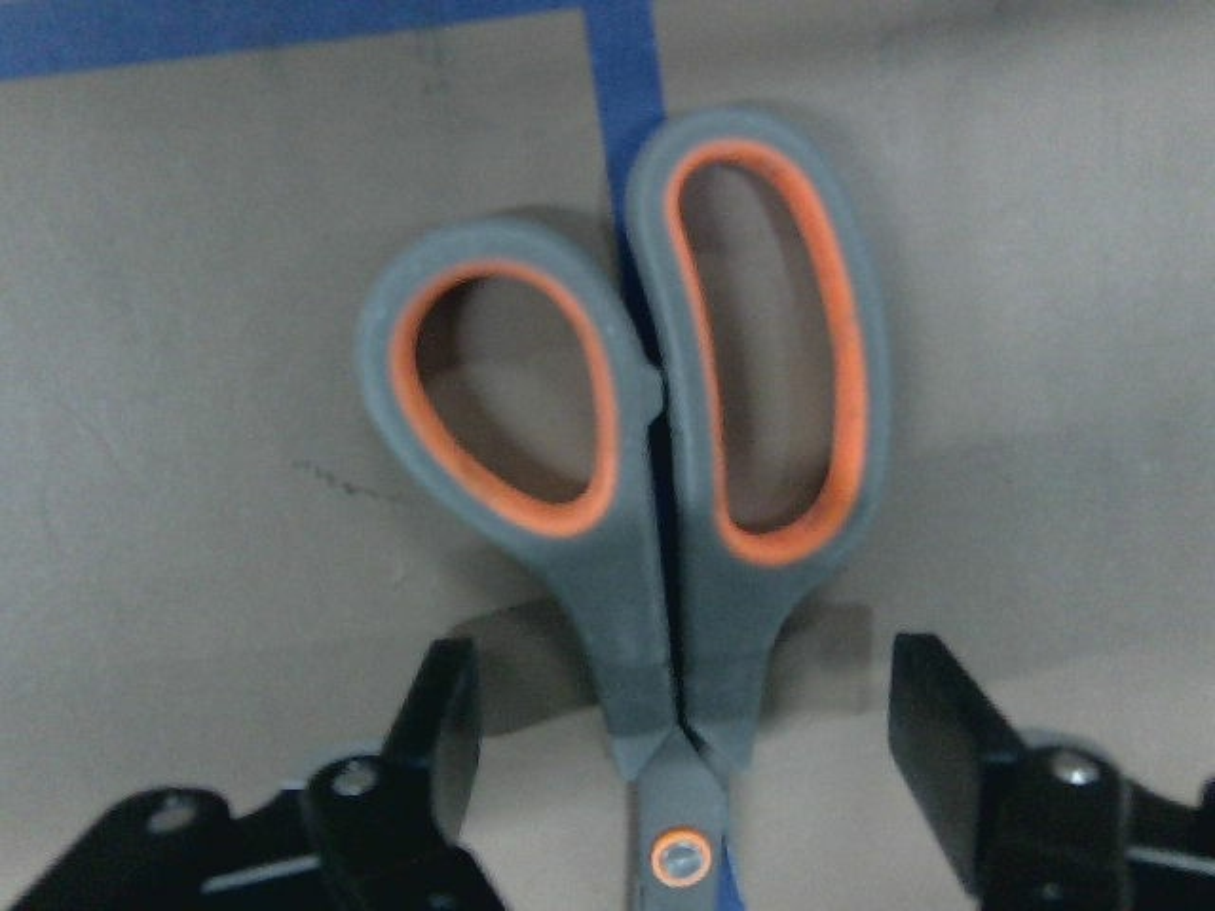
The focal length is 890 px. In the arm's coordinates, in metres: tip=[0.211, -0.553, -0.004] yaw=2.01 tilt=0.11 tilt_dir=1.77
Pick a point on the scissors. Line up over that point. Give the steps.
Scissors: at (680, 701)
Going straight down, the gripper lands at: (687, 668)
Offset right in the picture ≈ -0.003 m
Offset up in the picture ≈ -0.002 m
Picture right, in the arm's axes = (cos(yaw), sin(yaw)) = (cos(2.01), sin(2.01)) = (-0.425, 0.905)
Picture up, in the arm's axes = (-sin(yaw), cos(yaw)) = (-0.905, -0.425)
Move = offset right * picture right + offset up * picture up = -0.003 * (-0.425, 0.905) + (-0.002) * (-0.905, -0.425) = (0.003, -0.002) m
Target = tip + move = (0.211, -0.553) + (0.003, -0.002) = (0.214, -0.555) m
Length of the move = sqrt(0.003^2 + (-0.002)^2) = 0.004 m
Already lined up (within 0.02 m)? 0.004 < 0.02, so yes
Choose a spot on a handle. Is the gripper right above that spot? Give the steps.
Handle: at (745, 577)
Going straight down, the gripper lands at: (687, 668)
Offset right in the picture ≈ 0.007 m
Offset up in the picture ≈ 0.022 m
Picture right, in the arm's axes = (cos(yaw), sin(yaw)) = (cos(2.01), sin(2.01)) = (-0.425, 0.905)
Picture up, in the arm's axes = (-sin(yaw), cos(yaw)) = (-0.905, -0.425)
Move = offset right * picture right + offset up * picture up = 0.007 * (-0.425, 0.905) + 0.022 * (-0.905, -0.425) = (-0.023, -0.003) m
Target = tip + move = (0.211, -0.553) + (-0.023, -0.003) = (0.188, -0.556) m
Length of the move = sqrt((-0.023)^2 + (-0.003)^2) = 0.023 m
Lined up (within 0.02 m)? 0.023 >= 0.02, so no
